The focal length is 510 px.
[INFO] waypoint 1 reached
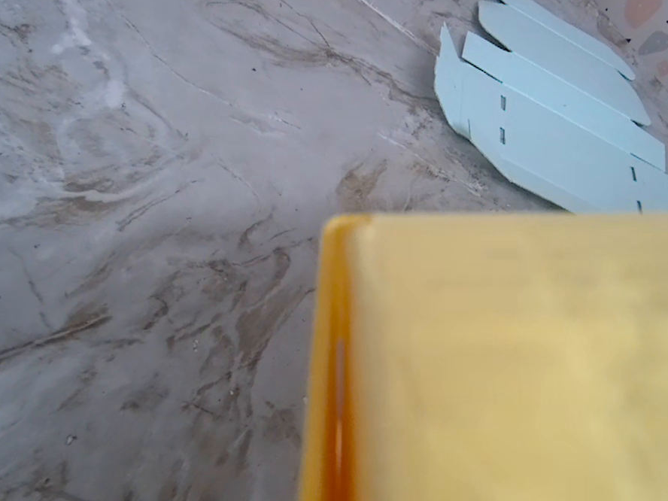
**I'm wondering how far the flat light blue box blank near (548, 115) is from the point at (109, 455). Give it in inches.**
17.7 inches

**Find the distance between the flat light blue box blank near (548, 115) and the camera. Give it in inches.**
19.1 inches

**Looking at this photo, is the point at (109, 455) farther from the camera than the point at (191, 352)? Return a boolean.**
False

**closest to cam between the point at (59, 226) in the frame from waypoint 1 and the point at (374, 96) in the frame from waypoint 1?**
The point at (59, 226) in the frame from waypoint 1

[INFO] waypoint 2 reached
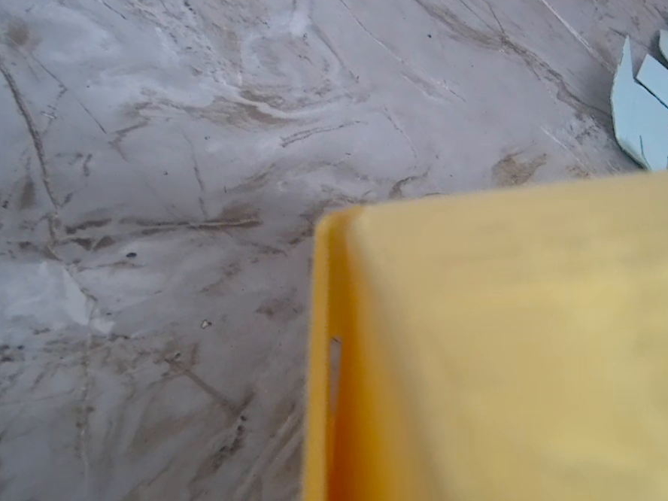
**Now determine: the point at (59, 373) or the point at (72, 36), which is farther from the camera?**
The point at (72, 36)

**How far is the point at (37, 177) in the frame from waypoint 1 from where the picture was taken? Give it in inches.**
10.3 inches

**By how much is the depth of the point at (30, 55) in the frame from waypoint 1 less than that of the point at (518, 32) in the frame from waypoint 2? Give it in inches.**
4.2 inches

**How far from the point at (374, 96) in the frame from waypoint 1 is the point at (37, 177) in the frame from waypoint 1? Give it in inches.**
9.5 inches

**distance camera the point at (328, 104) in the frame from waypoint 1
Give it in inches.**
14.8 inches

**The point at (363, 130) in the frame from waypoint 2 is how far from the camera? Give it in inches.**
11.3 inches

